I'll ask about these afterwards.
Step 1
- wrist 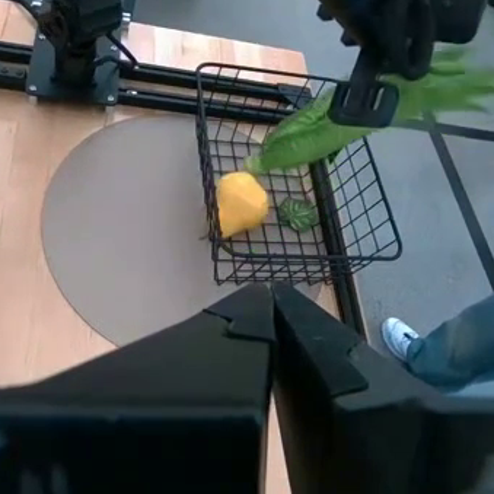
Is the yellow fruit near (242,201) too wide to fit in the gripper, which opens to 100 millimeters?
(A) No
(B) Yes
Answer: (A)
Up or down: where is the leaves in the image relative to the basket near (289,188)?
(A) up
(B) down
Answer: (A)
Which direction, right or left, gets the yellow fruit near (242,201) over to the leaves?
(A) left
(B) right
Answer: (B)
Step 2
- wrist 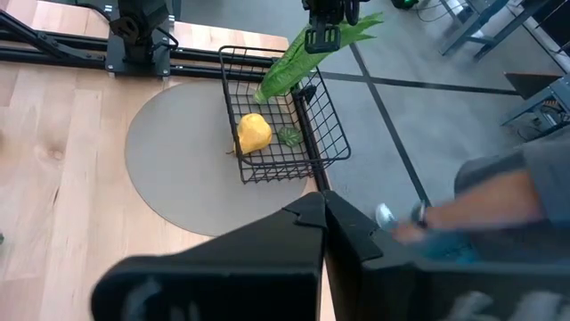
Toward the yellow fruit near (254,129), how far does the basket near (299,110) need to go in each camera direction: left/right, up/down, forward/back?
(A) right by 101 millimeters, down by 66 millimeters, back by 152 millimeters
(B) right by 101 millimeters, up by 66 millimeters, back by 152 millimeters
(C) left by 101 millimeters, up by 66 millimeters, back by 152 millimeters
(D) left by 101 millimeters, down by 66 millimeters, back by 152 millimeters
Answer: (D)
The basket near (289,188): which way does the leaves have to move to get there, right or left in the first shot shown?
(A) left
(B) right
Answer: (A)
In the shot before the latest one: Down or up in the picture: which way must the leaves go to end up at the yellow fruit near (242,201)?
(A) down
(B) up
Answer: (A)
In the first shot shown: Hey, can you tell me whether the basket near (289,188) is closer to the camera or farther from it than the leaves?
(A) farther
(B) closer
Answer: (A)
